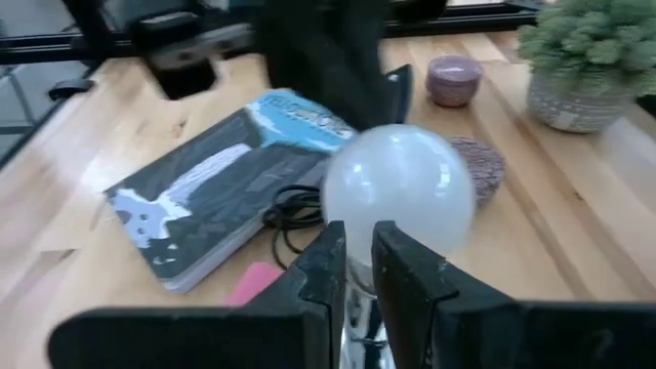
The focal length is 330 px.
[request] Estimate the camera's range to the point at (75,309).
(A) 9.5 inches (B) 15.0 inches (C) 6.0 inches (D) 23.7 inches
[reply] A
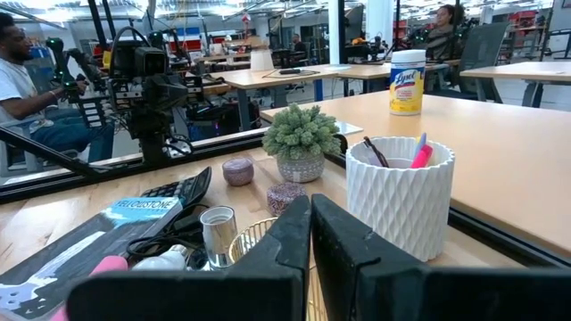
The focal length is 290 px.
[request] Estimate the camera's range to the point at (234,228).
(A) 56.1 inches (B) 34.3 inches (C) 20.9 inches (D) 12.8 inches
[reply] D
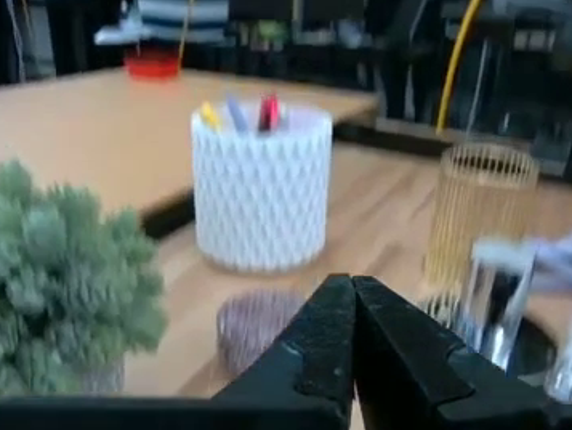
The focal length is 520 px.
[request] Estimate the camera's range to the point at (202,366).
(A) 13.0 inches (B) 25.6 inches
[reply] A
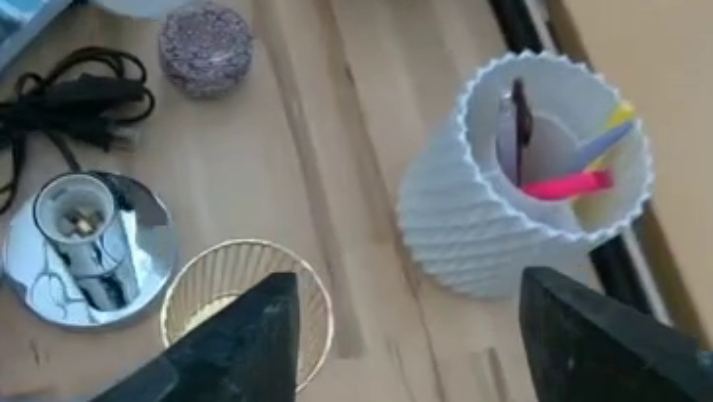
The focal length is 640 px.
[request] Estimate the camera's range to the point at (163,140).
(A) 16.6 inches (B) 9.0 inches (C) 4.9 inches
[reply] A
